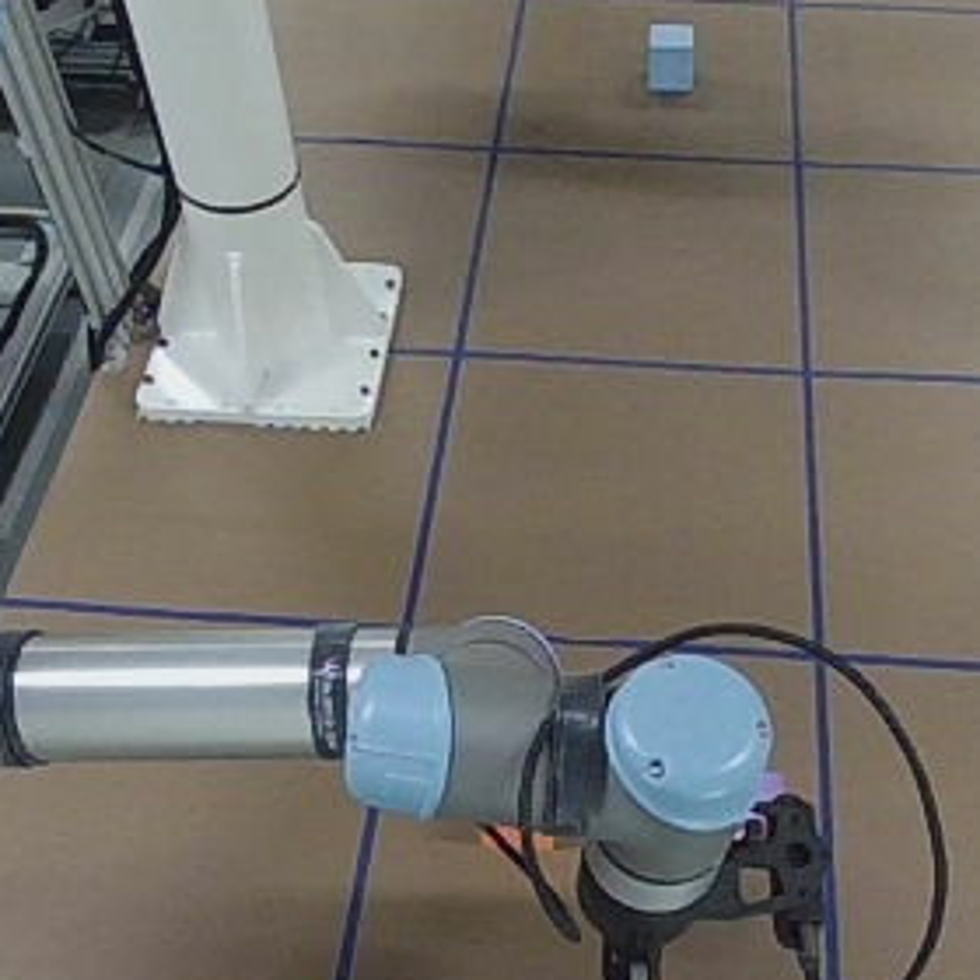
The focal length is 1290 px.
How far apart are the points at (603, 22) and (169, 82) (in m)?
0.934
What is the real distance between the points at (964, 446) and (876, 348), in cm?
17.6
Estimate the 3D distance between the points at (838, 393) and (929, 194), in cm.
40.0
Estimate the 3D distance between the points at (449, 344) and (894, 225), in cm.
59.0
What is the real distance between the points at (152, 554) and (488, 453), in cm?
36.4
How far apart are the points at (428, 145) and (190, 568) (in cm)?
75.0
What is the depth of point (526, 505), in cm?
134.4
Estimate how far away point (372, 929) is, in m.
1.075
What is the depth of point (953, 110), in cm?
177.6
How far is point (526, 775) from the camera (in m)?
0.585
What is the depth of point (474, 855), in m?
1.110
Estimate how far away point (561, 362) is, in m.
1.477
